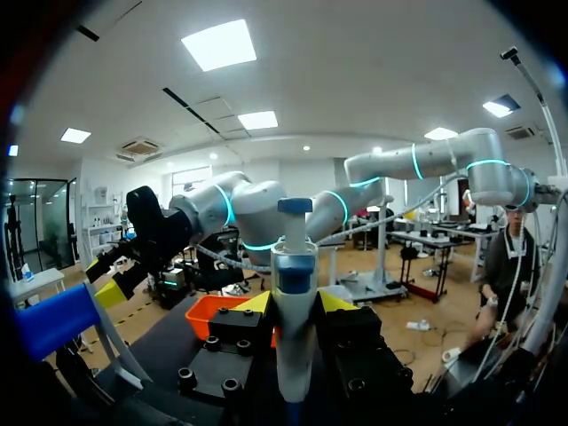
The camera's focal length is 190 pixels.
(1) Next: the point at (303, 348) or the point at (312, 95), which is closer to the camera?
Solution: the point at (303, 348)
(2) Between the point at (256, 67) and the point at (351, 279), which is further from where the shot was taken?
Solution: the point at (351, 279)
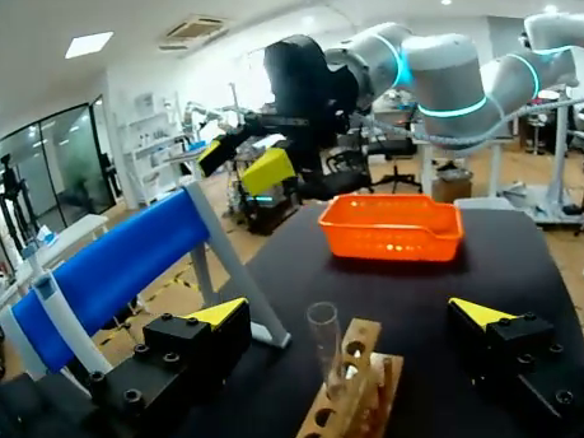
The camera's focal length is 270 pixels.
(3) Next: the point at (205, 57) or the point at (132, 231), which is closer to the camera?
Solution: the point at (132, 231)
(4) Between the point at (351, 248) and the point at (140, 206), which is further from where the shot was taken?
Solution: the point at (140, 206)
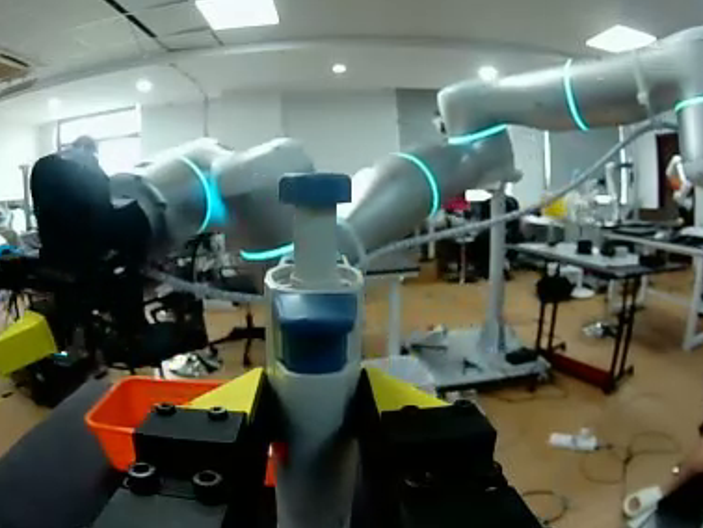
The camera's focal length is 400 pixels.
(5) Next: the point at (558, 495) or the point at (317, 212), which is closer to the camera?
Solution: the point at (317, 212)
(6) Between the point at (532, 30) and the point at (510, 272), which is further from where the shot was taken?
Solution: the point at (510, 272)
